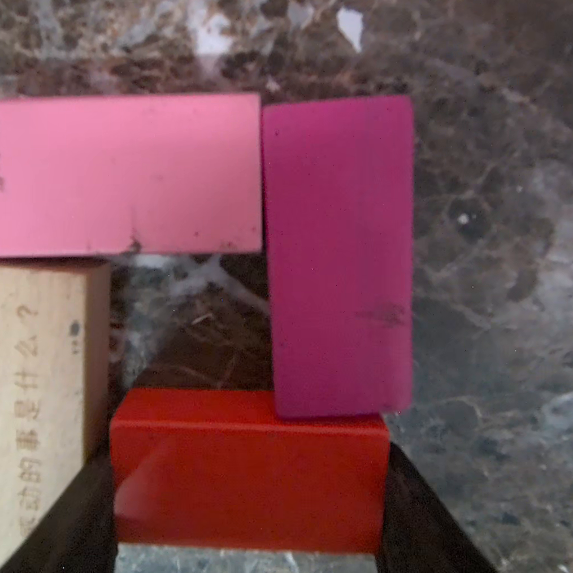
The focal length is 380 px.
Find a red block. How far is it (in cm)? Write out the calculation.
Location: (226, 475)
Edges: (112, 463), (385, 476)
Apparent span = √((385 - 112)² + (476 - 463)²) = 273 px
Real span ≈ 5.9 cm
Depth = focal length · real span / apparent span = 380 · 5.9 / 273 = 8.2 cm
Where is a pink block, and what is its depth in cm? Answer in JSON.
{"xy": [83, 176], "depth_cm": 7.4}
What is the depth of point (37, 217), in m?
0.07
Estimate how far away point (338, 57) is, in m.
0.08
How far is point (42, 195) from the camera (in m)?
0.07
